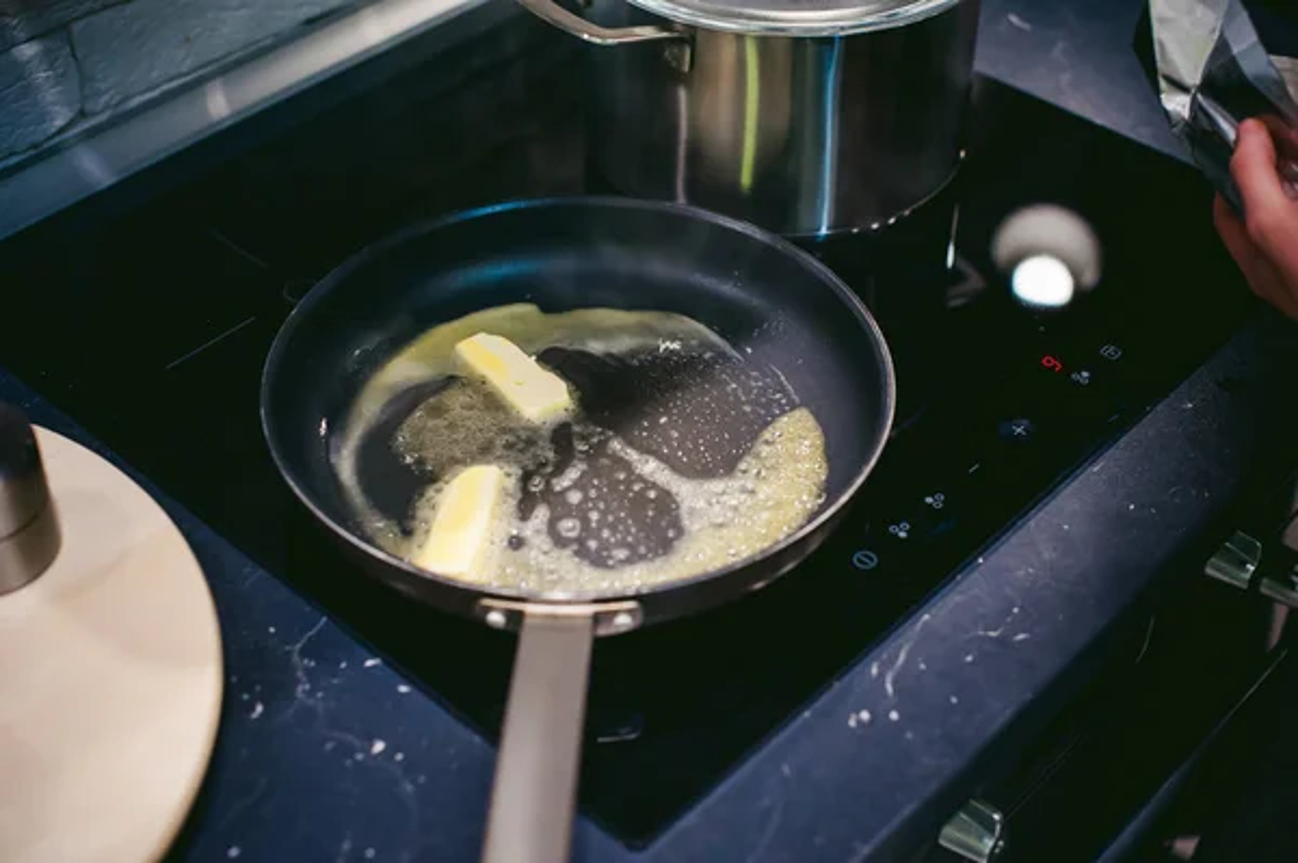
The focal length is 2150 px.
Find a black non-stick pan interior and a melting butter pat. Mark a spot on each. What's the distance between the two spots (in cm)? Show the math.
Black non-stick pan interior: at (563, 282), depth ≈ 94.5 cm
Melting butter pat: at (515, 377), depth ≈ 87.1 cm
Offset in the image plane ≈ 4.7 cm
Depth offset = 94.5 − 87.1 = 7.4 cm
Straight-line distance = √(offset in the image plane² + depth offset²) = √(4.7² + 7.4²) = 8.8 cm
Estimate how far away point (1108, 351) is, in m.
0.906
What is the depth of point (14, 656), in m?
0.753
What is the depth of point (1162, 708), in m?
0.948
